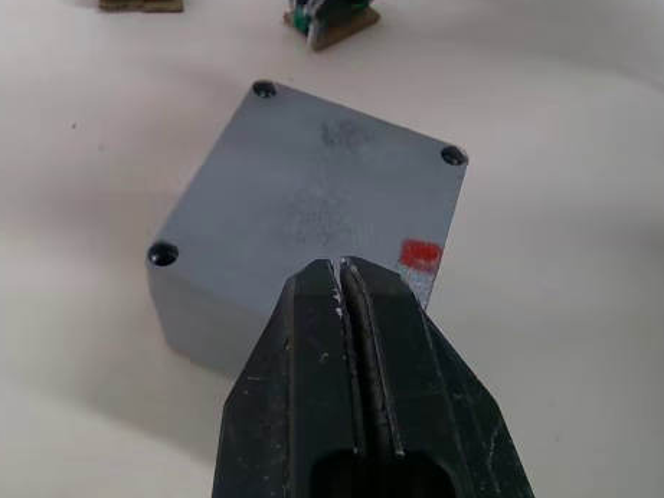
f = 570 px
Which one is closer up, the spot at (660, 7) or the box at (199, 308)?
the box at (199, 308)
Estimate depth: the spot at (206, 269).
roughly 14.3 centimeters
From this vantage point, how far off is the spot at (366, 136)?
roughly 17.4 centimeters
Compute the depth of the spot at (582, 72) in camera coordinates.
roughly 29.4 centimeters
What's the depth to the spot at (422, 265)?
roughly 15.4 centimeters
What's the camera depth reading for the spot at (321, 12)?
roughly 15.8 centimeters
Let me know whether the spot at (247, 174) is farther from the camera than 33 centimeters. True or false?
false
